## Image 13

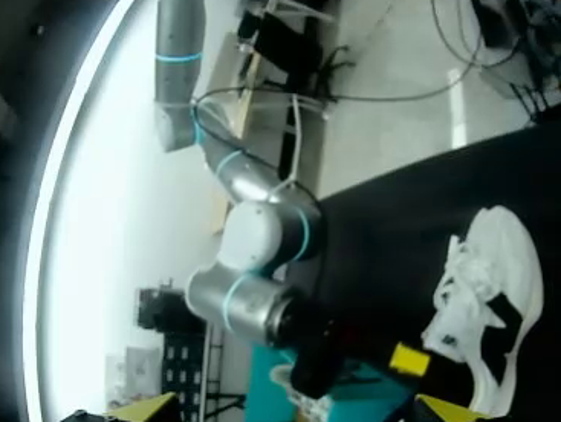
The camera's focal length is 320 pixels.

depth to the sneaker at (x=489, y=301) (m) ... 0.29
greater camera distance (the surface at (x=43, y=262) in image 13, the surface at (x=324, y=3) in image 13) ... surface at (x=324, y=3) in image 13
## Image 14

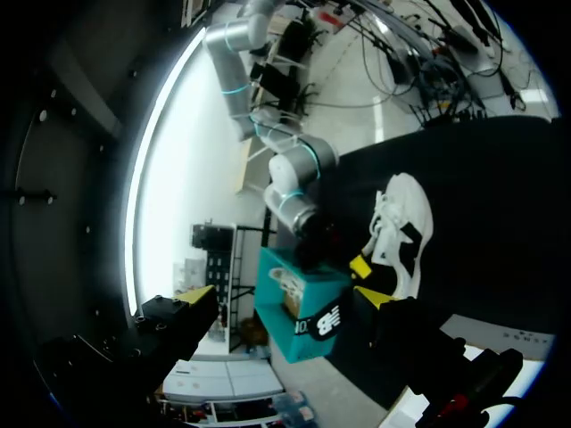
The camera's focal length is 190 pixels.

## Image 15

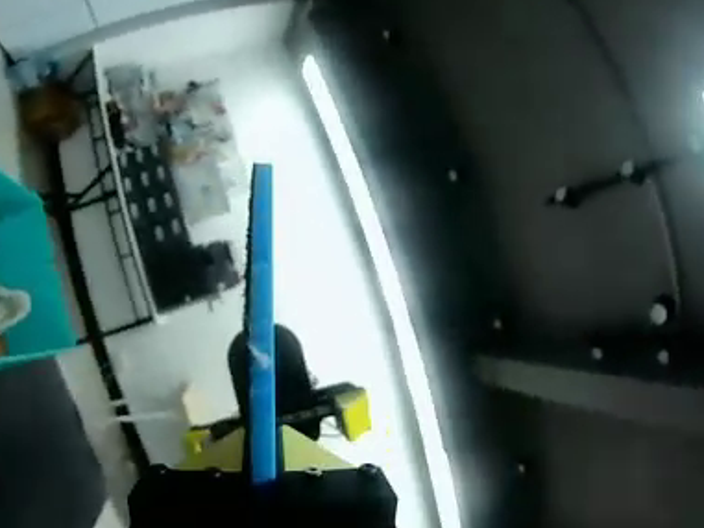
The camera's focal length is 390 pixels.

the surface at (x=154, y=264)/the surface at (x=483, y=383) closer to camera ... surface at (x=154, y=264)
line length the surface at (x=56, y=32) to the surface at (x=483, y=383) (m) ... 4.84
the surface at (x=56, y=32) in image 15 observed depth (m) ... 1.98
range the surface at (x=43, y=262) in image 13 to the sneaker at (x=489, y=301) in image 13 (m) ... 3.50
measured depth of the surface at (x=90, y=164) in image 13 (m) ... 2.89
